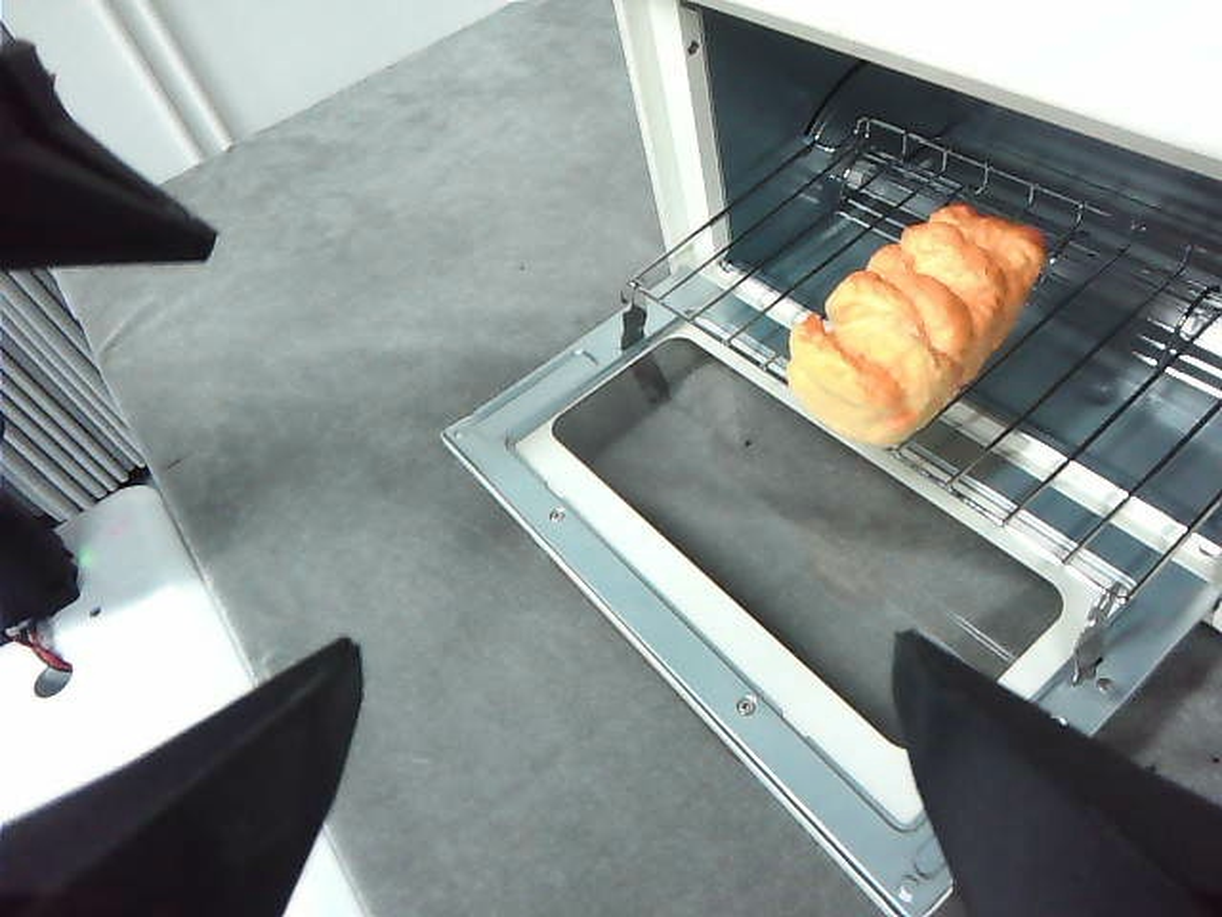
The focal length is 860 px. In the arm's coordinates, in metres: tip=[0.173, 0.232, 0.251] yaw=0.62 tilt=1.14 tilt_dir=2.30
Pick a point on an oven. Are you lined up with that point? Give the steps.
Oven: at (1037, 530)
Where the gripper would land, going straight down: below the image
Error right in the image ~ 0.121 m
Error up in the image ~ 0.151 m
Image right, in the arm's axes = (cos(yaw), sin(yaw)) = (cos(0.62), sin(0.62)) = (0.814, 0.581)
Image up, in the arm's axes = (-sin(yaw), cos(yaw)) = (-0.581, 0.814)
Move = error right * image right + error up * image up = 0.121 * (0.814, 0.581) + 0.151 * (-0.581, 0.814) = (0.011, 0.193) m
Goal = tip + move = (0.173, 0.232) + (0.011, 0.193) = (0.184, 0.425) m
Distance to move = sqrt(0.011**2 + 0.193**2) = 0.193 m
Lined up (within 0.02 m)? 0.193 >= 0.02, so no
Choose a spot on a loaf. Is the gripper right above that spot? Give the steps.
Loaf: at (913, 323)
Where the gripper would land, going straight down: below the image
Error right in the image ~ 0.078 m
Error up in the image ~ 0.179 m
Image right, in the arm's axes = (cos(yaw), sin(yaw)) = (cos(0.62), sin(0.62)) = (0.814, 0.581)
Image up, in the arm's axes = (-sin(yaw), cos(yaw)) = (-0.581, 0.814)
Move = error right * image right + error up * image up = 0.078 * (0.814, 0.581) + 0.179 * (-0.581, 0.814) = (-0.041, 0.191) m
Goal = tip + move = (0.173, 0.232) + (-0.041, 0.191) = (0.132, 0.423) m
Distance to move = sqrt((-0.041)**2 + 0.191**2) = 0.195 m
Lined up (within 0.02 m)? 0.195 >= 0.02, so no
